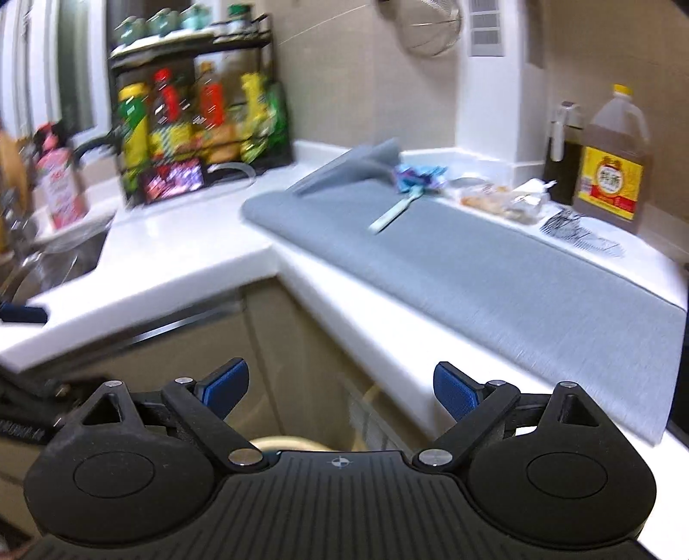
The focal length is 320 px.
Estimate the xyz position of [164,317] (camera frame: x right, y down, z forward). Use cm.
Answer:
(-20.7, 3.3, 33.4)

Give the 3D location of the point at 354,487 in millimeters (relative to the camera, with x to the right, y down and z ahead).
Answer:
(2, 35, 49)

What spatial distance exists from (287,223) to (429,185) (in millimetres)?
252

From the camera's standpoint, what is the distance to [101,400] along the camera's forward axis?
0.069 meters

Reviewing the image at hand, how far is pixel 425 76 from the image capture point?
50.2cm

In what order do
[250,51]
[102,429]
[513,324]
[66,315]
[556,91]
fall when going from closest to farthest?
[102,429], [513,324], [66,315], [556,91], [250,51]

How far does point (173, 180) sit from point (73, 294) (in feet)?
1.280

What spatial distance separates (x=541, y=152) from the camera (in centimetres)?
54.8

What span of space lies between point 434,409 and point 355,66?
550mm

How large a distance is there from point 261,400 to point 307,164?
53.3cm

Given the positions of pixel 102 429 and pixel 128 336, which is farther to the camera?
pixel 128 336

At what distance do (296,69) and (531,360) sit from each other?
751 mm

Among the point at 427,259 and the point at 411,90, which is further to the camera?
the point at 411,90

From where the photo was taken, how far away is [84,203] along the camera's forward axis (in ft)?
2.073

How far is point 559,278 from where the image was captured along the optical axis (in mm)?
264

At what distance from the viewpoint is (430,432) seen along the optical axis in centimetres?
18.7

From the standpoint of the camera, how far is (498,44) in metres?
0.424

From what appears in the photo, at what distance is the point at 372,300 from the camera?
0.265m

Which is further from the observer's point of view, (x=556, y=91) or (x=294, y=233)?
(x=556, y=91)

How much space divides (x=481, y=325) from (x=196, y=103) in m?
0.733

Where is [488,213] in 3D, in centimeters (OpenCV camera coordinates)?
(20.2, -10.6, 41.1)

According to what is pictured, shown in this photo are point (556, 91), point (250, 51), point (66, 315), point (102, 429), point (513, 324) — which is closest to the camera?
point (102, 429)

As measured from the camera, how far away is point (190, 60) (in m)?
0.605
